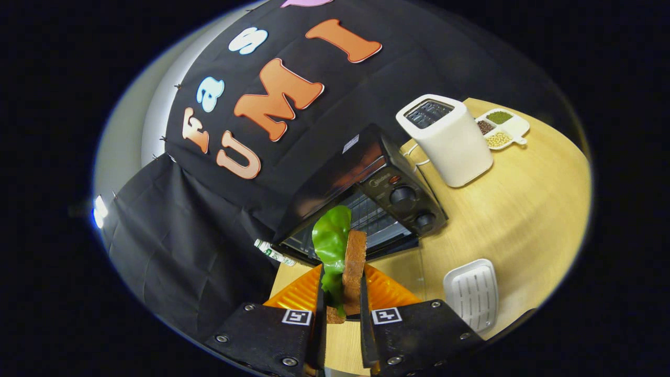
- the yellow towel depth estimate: Not in view
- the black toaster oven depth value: 21.1 cm
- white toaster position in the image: [450, 139]
